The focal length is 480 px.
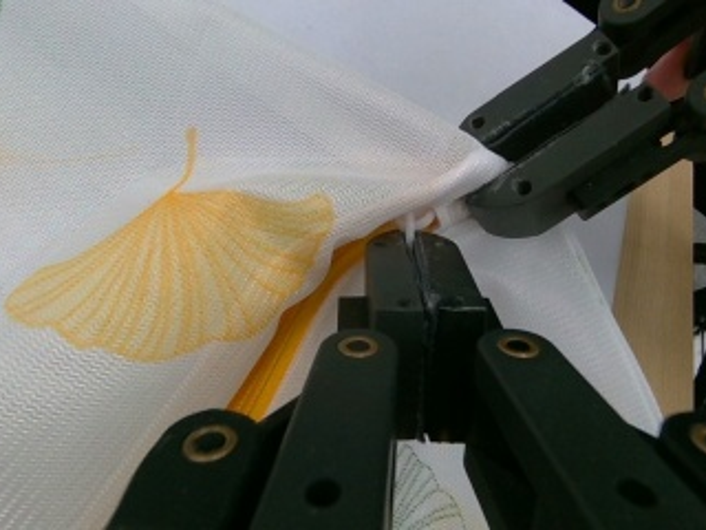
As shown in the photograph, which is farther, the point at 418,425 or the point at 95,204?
the point at 95,204

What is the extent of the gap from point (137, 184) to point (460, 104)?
151 mm

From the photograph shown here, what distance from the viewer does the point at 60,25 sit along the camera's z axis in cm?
15.5

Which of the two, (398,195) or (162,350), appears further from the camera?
(398,195)

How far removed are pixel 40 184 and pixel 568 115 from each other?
15.7 centimetres

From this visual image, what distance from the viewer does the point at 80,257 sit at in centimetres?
11.1

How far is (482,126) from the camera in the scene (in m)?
0.153

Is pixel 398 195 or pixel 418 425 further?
pixel 398 195

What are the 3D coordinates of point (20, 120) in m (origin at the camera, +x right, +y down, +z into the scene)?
(-0.095, -0.041, 0.137)

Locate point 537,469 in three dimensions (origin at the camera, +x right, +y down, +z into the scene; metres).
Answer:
(0.021, 0.023, 0.054)

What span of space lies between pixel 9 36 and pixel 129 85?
35 millimetres

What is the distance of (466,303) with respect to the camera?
8.1cm

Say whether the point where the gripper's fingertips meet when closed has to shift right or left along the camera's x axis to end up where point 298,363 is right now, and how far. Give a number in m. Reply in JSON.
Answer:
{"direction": "left", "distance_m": 0.025}

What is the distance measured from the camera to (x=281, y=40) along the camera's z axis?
17.7cm

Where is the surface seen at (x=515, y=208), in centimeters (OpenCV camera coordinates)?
(4.7, -1.6, 13.8)

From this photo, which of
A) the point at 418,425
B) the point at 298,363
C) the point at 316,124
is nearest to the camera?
the point at 418,425

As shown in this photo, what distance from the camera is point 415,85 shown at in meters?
0.216

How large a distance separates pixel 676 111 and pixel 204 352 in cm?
13.6

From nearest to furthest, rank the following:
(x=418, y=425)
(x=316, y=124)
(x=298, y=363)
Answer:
(x=418, y=425)
(x=298, y=363)
(x=316, y=124)

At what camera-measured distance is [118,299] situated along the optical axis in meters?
0.101

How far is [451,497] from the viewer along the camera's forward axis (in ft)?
0.423

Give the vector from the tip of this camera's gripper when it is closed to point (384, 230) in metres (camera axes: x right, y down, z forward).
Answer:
(-0.003, -0.011, 0.020)

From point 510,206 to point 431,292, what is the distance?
0.063 meters

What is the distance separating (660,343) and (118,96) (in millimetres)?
248

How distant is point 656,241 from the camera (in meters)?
0.253

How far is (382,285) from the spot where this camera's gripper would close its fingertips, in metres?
0.025

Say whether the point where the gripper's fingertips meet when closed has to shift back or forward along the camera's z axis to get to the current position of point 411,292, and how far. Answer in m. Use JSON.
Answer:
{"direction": "back", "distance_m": 0.026}
